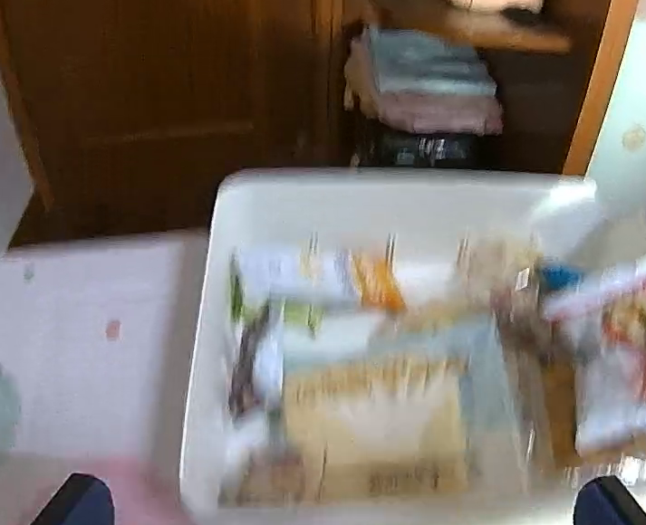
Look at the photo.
Relative to the spot at pixel (x=463, y=233), the spot at pixel (x=390, y=33) is further back by 0.801 metres.
Along the camera's viewing axis, the spot at pixel (x=141, y=398) is 0.358 metres out.
From where the picture was taken, the spot at pixel (x=610, y=23) is about 0.693 metres away.
